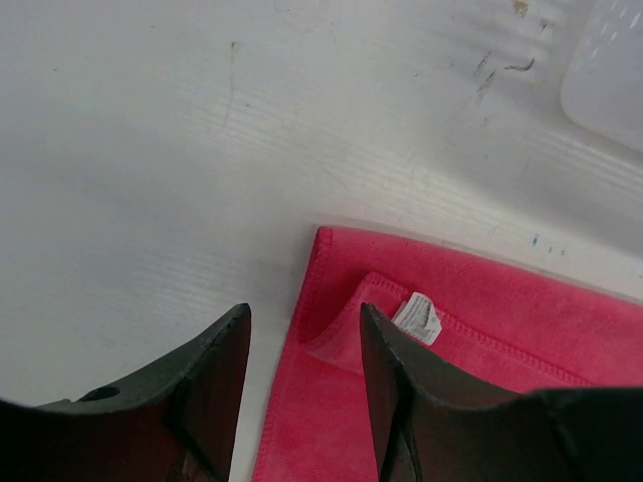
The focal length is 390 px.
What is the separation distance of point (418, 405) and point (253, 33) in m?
0.180

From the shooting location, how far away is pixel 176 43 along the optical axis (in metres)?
0.180

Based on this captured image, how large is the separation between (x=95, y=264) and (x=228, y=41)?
12.5 centimetres

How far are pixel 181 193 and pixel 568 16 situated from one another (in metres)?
0.212

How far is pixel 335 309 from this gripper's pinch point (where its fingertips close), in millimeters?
52

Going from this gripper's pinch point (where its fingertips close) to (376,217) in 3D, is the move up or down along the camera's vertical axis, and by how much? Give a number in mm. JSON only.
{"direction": "up", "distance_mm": 38}

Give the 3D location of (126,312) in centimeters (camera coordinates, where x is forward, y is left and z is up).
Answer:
(19.6, 10.2, -3.5)

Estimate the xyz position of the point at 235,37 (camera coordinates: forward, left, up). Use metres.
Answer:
(0.182, 0.043, 0.097)

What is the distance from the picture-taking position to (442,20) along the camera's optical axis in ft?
0.622

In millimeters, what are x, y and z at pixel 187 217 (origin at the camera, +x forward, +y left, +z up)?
(192, 69, 13)

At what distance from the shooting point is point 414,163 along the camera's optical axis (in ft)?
0.651

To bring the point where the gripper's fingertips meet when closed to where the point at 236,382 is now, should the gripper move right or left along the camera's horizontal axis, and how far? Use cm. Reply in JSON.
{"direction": "left", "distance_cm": 2.0}

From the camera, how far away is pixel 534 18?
19.3 cm

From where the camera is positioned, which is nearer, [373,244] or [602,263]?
[373,244]

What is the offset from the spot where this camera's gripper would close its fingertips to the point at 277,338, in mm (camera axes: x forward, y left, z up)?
(57, 18, -25)

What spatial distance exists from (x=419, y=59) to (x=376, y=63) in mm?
22

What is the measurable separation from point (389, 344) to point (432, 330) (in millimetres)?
109

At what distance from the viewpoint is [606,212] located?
0.695 ft

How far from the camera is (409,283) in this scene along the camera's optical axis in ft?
0.654

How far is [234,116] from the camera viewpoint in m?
0.187

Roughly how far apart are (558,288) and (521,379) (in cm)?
5.2

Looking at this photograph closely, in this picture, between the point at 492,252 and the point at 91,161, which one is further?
the point at 492,252

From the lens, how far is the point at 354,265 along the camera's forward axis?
0.195 metres

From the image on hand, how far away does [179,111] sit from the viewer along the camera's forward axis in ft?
0.606

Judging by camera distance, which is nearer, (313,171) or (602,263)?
(313,171)
